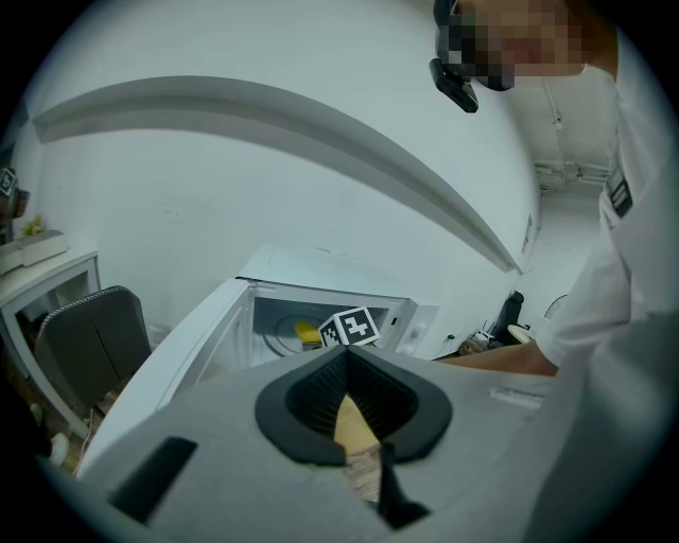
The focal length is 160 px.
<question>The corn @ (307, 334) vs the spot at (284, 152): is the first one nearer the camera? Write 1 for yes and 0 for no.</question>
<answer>1</answer>
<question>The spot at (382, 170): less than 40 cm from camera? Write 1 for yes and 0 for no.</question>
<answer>0</answer>
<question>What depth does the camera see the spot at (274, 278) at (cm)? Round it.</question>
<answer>It's roughly 25 cm from the lens.</answer>
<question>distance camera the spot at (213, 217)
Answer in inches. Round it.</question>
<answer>That's 20 in.</answer>
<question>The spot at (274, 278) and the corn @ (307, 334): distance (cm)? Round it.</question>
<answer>~21 cm</answer>
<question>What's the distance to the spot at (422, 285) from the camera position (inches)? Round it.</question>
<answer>Roughly 40 in from the viewpoint.</answer>
